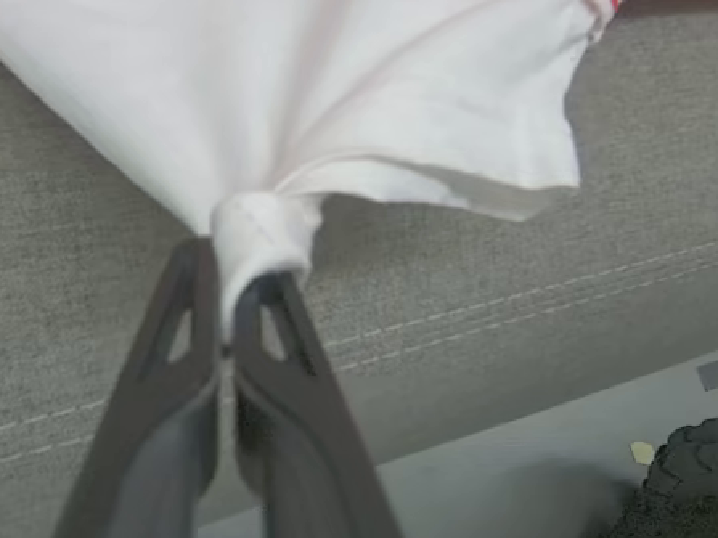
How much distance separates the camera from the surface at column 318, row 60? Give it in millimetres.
Somewhere near 150 mm.
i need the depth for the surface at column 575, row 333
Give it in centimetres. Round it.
The camera is 24 cm from the surface at column 575, row 333.
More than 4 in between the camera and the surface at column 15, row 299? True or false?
True
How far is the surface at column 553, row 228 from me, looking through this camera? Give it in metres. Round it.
0.23 m, roughly.
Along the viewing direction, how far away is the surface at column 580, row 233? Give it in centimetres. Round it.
I'd say 24 cm.
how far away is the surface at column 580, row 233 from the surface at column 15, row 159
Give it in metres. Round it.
~0.16 m
